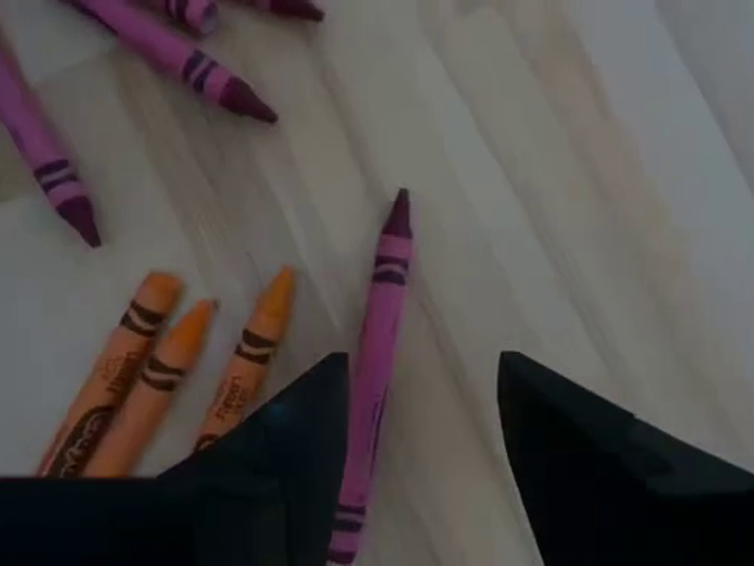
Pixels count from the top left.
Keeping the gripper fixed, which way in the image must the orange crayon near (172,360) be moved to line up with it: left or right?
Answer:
Right
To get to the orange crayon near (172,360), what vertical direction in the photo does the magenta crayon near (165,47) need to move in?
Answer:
Down
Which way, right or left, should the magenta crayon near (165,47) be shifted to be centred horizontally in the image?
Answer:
Right
